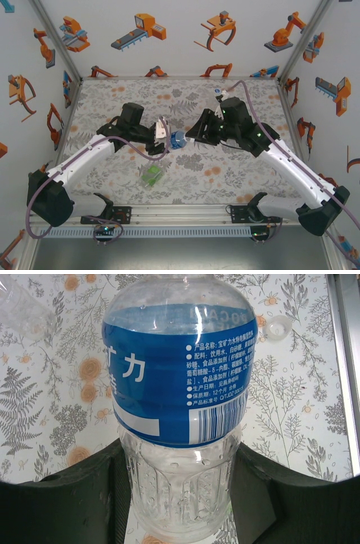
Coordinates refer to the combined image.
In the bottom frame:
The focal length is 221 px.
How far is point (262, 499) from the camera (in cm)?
7.3
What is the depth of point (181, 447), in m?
0.088
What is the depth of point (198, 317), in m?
0.071
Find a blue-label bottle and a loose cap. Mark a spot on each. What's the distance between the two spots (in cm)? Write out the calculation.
Blue-label bottle: pixel (180, 375), depth ≈ 7.2 cm
Loose cap: pixel (278, 327), depth ≈ 32.2 cm
Gap in the image plane ≈ 18.4 cm
Depth gap = 32.2 - 7.2 = 25.0 cm
Total distance = sqrt(gap in the image plane^2 + depth gap^2) = sqrt(18.4^2 + 25.0^2) = 31.0 cm
